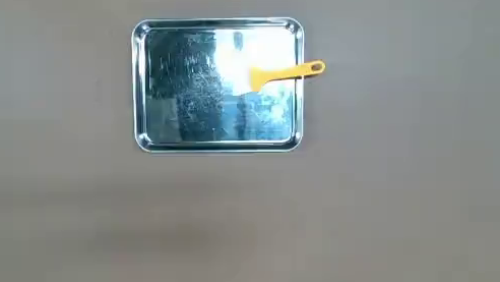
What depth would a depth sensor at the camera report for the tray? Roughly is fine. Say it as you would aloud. six hundred thirty-five millimetres
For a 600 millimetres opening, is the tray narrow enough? yes
